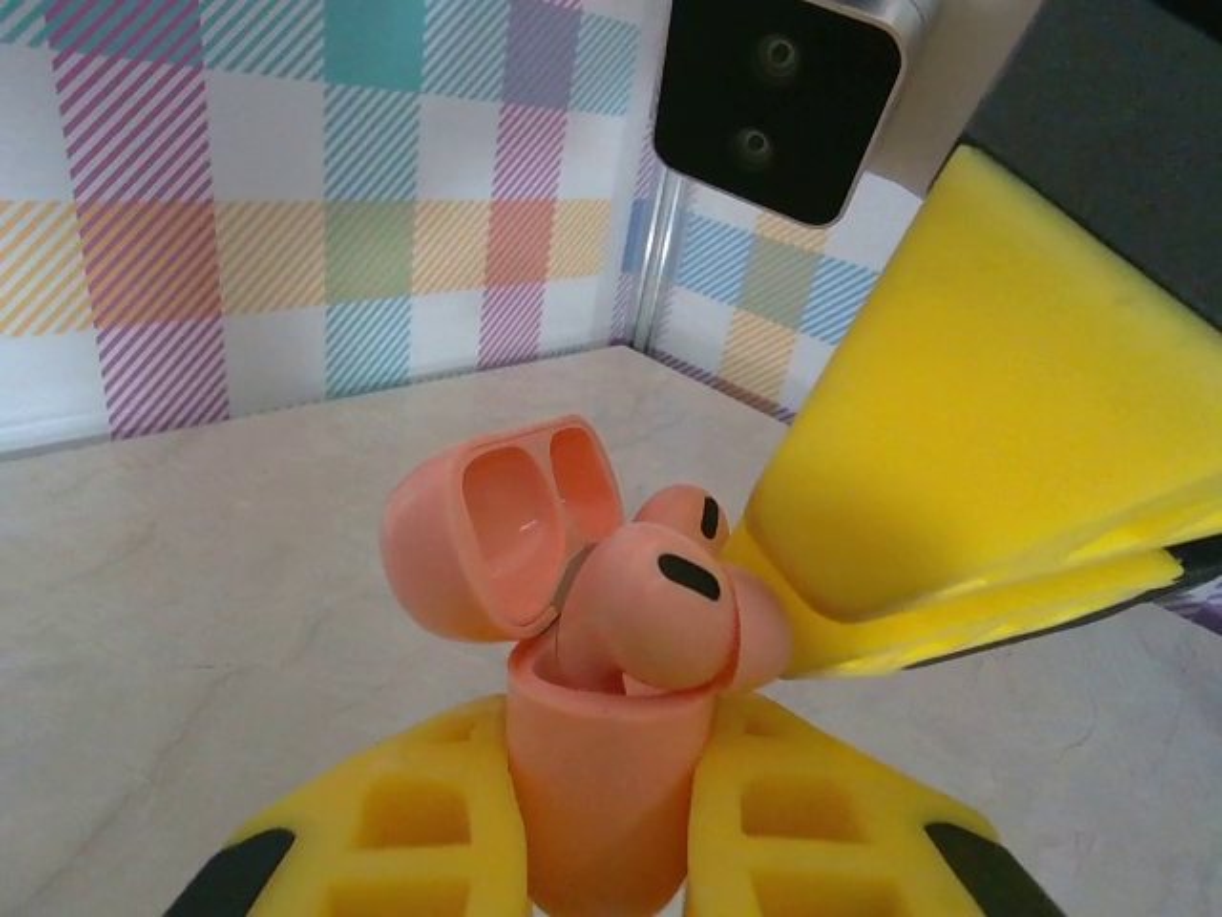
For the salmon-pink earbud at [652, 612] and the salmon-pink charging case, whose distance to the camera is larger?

the salmon-pink charging case

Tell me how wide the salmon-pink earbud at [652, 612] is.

0.017 meters

